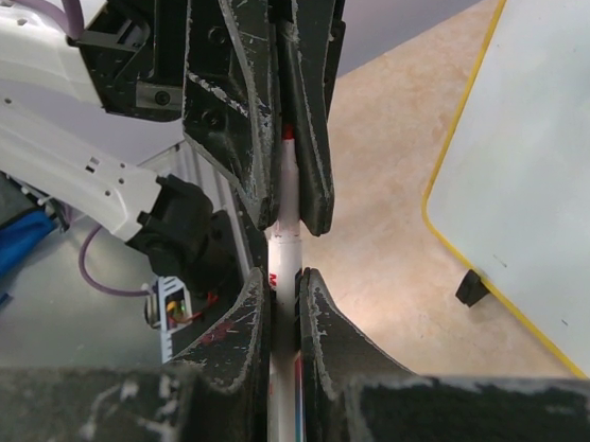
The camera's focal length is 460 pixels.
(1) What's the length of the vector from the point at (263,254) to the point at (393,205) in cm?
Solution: 16.7 cm
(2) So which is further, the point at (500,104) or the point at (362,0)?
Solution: The point at (362,0)
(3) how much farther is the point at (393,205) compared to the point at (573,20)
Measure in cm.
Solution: 22.9 cm
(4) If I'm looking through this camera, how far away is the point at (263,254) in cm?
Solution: 56.3 cm
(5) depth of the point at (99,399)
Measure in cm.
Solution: 3.3 cm
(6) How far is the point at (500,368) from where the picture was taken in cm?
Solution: 38.5 cm
